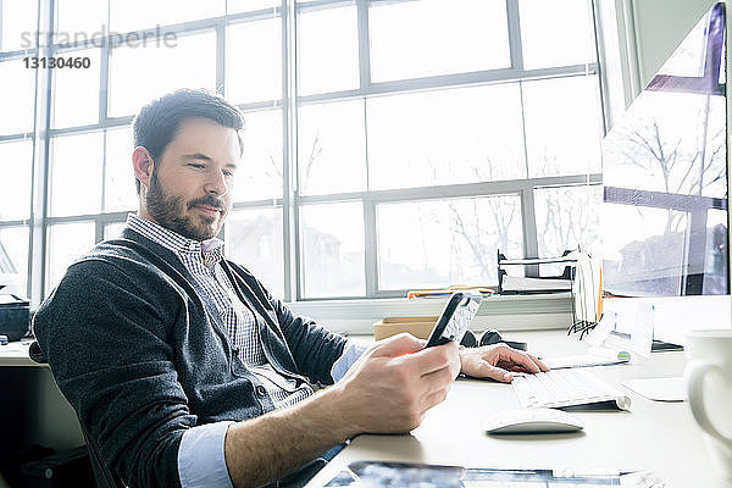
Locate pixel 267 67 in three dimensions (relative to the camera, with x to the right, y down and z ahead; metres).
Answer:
(-0.57, -1.03, 2.98)

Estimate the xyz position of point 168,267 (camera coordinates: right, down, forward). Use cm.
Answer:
(-39, 5, 101)

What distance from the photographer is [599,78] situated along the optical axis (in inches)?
101

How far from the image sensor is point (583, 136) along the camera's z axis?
256cm

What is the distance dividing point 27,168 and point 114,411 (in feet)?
10.5

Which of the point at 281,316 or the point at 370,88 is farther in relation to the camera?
the point at 370,88

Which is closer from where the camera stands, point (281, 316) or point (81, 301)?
point (81, 301)

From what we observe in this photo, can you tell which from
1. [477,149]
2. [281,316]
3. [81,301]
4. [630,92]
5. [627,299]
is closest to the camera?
[81,301]

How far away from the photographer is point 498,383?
100 cm

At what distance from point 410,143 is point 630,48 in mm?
1097

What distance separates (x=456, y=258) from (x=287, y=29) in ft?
5.31

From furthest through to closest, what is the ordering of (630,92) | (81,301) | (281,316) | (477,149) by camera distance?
(477,149) → (630,92) → (281,316) → (81,301)

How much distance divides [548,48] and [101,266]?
8.30ft

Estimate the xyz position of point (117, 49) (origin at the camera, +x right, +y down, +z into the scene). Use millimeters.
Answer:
(-1619, -1269, 3332)

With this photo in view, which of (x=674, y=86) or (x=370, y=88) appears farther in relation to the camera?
(x=370, y=88)

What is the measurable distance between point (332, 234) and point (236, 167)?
154cm

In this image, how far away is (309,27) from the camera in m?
2.99

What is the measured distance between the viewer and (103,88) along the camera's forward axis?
3.27 meters

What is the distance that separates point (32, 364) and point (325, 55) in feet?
6.93

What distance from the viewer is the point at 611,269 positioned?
1.38m

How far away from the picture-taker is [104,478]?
2.85ft

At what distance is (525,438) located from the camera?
0.60m

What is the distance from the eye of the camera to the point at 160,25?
10.6 ft
